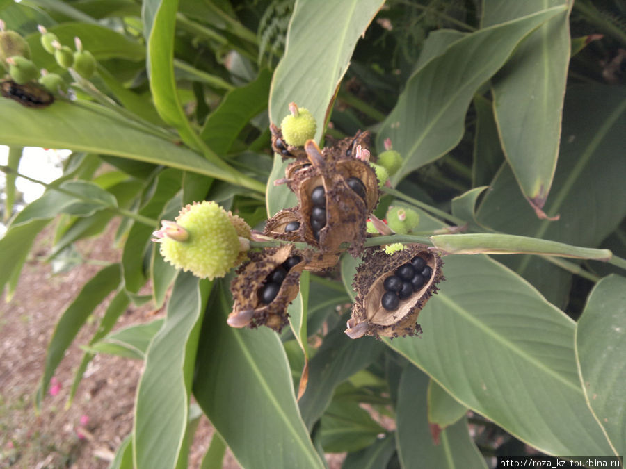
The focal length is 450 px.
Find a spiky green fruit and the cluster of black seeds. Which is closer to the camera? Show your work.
Spiky green fruit: at (202, 240), depth ≈ 12.1 cm
Cluster of black seeds: at (405, 282), depth ≈ 14.2 cm
Depths: 12.1 < 14.2
Closer to the camera: spiky green fruit
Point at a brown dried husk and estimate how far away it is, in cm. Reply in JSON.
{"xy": [336, 199], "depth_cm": 12.5}
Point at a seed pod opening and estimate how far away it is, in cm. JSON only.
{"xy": [393, 291], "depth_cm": 14.2}
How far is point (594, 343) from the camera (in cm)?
18.1
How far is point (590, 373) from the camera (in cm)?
17.7
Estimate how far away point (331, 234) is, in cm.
12.7
